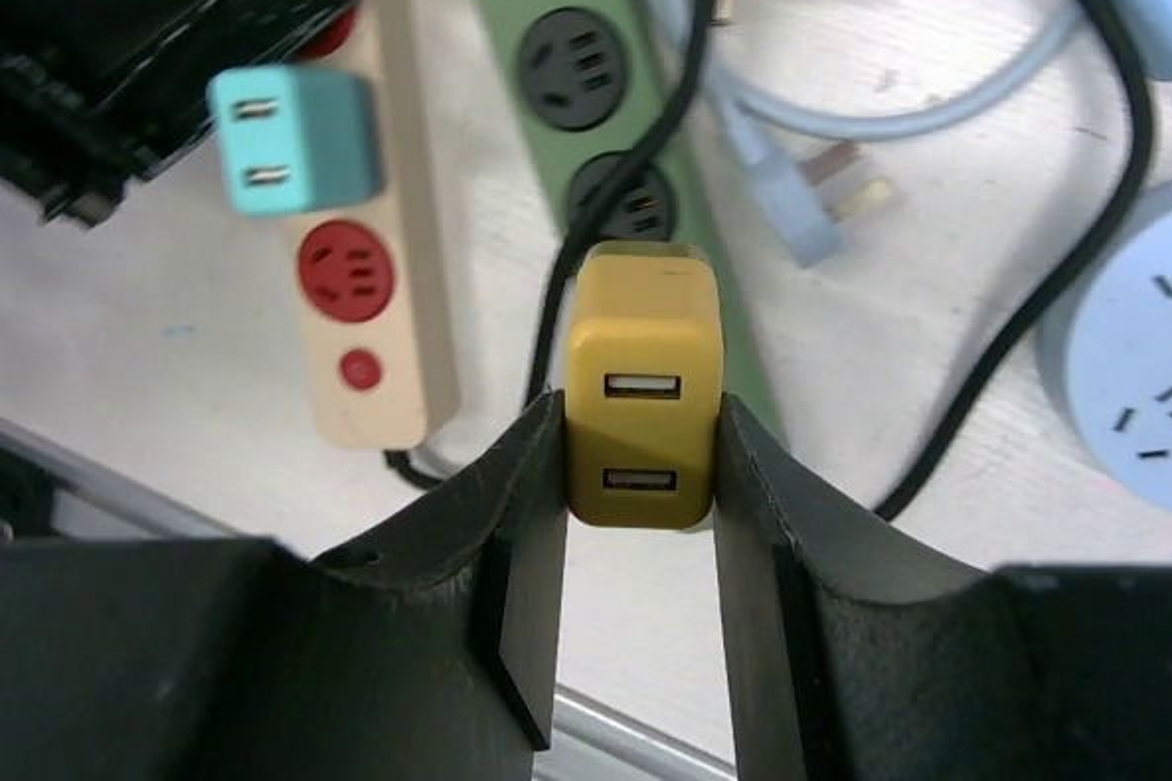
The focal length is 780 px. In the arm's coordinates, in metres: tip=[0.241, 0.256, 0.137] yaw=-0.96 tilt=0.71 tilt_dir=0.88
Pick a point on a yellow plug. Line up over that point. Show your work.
Yellow plug: pixel (643, 345)
Going straight down, the gripper lands at: (641, 412)
Gap right in the image ≈ 0.005 m
Gap up in the image ≈ 0.017 m
Image right, in the arm's axes = (cos(yaw), sin(yaw)) = (cos(-0.96), sin(-0.96)) = (0.574, -0.819)
Image up, in the arm's axes = (-sin(yaw), cos(yaw)) = (0.819, 0.574)
Move = gap right × image right + gap up × image up = 0.005 × (0.574, -0.819) + 0.017 × (0.819, 0.574) = (0.017, 0.006) m
Goal = tip + move = (0.241, 0.256) + (0.017, 0.006) = (0.258, 0.262) m
Distance to move = √(0.017² + 0.006²) = 0.018 m
Lined up before the move (within 0.02 m)? 0.018 < 0.02, so yes
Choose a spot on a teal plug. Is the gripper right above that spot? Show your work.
Teal plug: pixel (297, 133)
Going straight down, the gripper lands at: (641, 412)
Gap right in the image ≈ -0.109 m
Gap up in the image ≈ 0.055 m
Image right, in the arm's axes = (cos(yaw), sin(yaw)) = (cos(-0.96), sin(-0.96)) = (0.574, -0.819)
Image up, in the arm's axes = (-sin(yaw), cos(yaw)) = (0.819, 0.574)
Move = gap right × image right + gap up × image up = -0.109 × (0.574, -0.819) + 0.055 × (0.819, 0.574) = (-0.018, 0.121) m
Goal = tip + move = (0.241, 0.256) + (-0.018, 0.121) = (0.223, 0.377) m
Distance to move = √((-0.018)² + 0.121²) = 0.122 m
Lined up (within 0.02 m)? 0.122 ≥ 0.02, so no
